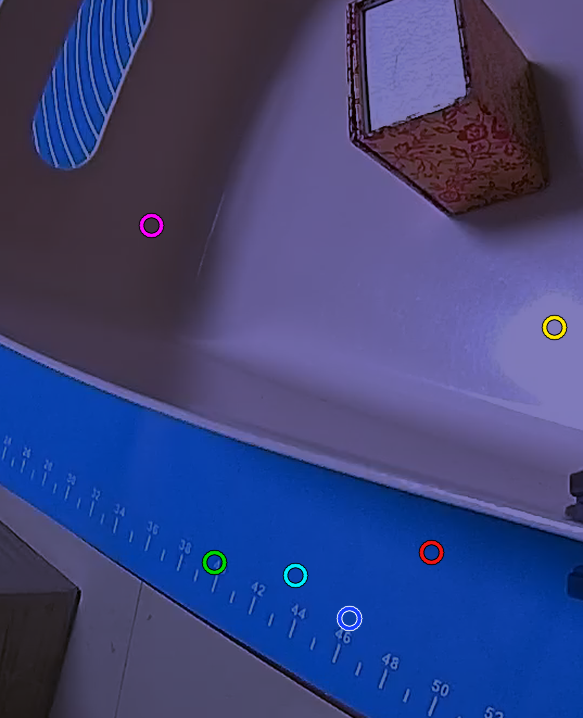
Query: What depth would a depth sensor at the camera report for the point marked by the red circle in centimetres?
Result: approximately 24.1 cm
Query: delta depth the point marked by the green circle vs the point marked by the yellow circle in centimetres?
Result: approximately 5.9 cm
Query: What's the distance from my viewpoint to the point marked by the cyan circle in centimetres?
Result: approximately 26.9 cm
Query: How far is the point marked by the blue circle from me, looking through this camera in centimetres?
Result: approximately 25.3 cm
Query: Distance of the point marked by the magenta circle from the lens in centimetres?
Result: approximately 30.7 cm
